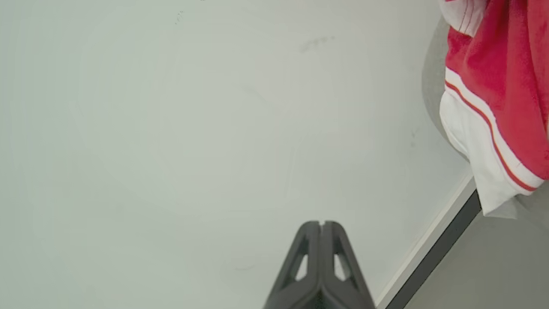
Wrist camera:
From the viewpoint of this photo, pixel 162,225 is 665 mm away.
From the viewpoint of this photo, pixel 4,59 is 566 mm away.
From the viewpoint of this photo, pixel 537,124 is 198 mm away.
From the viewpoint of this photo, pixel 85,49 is 565 mm away.
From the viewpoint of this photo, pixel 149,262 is 691 mm away.
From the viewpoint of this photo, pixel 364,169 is 627 mm away.
